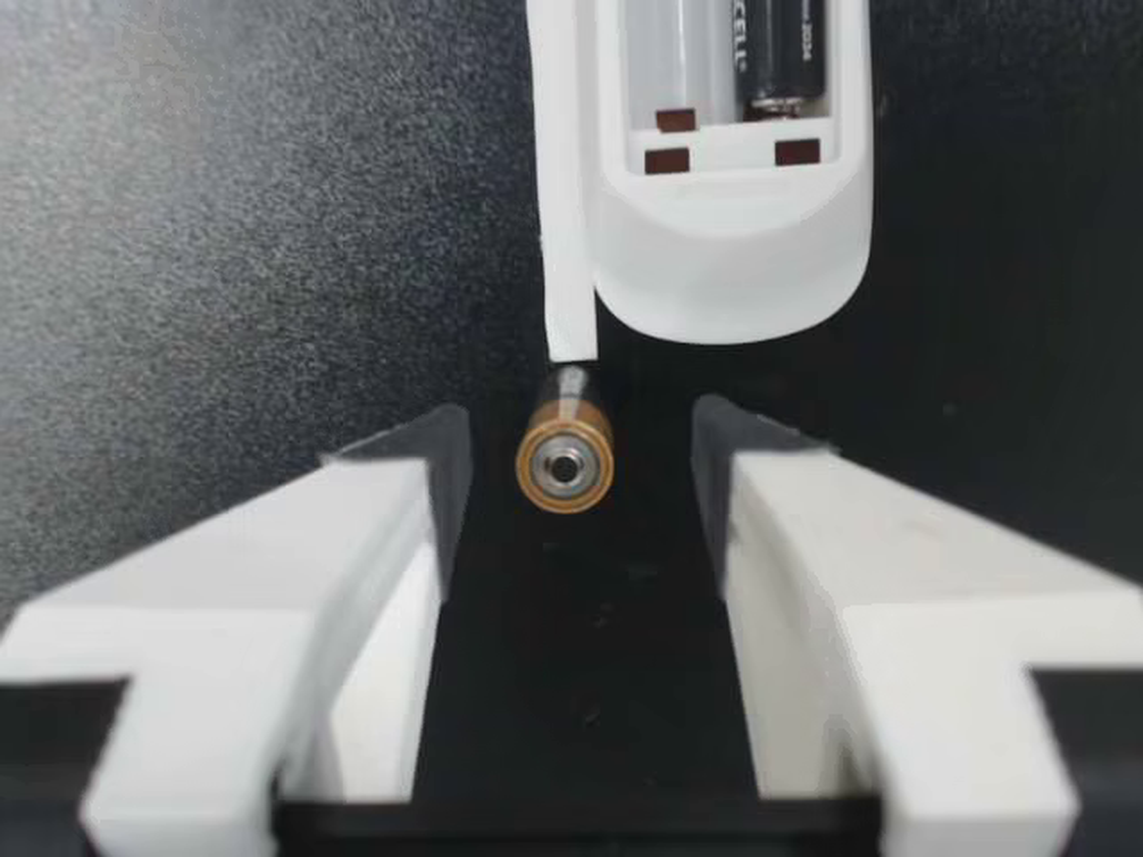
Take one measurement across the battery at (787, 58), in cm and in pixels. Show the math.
Physical span ~ 1.3 cm
Edges: (734, 58), (824, 58)
Span in the image = 824 - 734 = 90 px
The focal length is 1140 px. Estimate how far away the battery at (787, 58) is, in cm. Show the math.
Depth = focal length * physical span / span in the image = 1140 * 1.3 / 90 = 16.5 cm
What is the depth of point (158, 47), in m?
0.194
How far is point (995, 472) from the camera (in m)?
0.205
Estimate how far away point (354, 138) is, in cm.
19.6
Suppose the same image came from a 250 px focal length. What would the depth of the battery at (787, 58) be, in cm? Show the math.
Depth = focal length * physical span / span in the image = 250 * 1.3 / 90 = 3.6 cm
